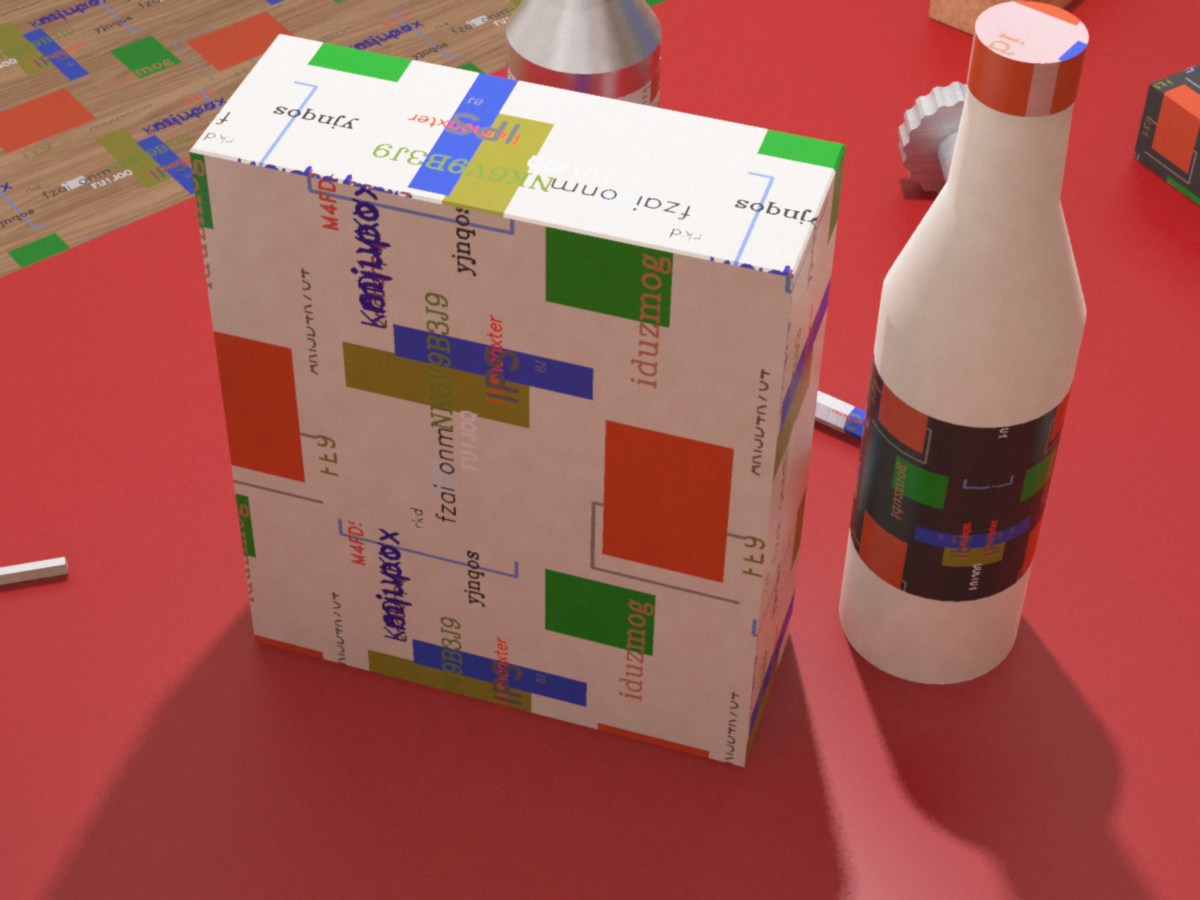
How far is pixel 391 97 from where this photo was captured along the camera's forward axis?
61.5 cm

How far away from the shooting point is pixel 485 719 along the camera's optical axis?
711mm

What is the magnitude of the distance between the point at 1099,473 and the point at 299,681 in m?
0.30

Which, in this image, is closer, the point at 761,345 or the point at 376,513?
the point at 761,345

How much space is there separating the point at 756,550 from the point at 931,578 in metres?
0.09

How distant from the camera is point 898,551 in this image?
69.1 cm

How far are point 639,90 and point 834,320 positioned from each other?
0.12 m

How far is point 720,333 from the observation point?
0.58 metres

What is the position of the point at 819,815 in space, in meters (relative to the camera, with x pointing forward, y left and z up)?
(0.686, -0.068, -0.113)

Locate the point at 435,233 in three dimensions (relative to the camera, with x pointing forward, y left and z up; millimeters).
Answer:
(589, 44, 58)

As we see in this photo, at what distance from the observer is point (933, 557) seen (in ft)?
2.25

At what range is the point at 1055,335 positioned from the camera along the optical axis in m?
0.63

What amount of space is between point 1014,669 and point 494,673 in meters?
0.17

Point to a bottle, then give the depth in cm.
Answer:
[972, 371], 63.2 cm

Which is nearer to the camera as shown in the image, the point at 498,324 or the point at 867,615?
the point at 498,324

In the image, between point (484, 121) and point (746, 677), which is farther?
point (746, 677)

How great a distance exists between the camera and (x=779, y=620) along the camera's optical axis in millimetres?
702

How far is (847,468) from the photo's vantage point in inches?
31.46
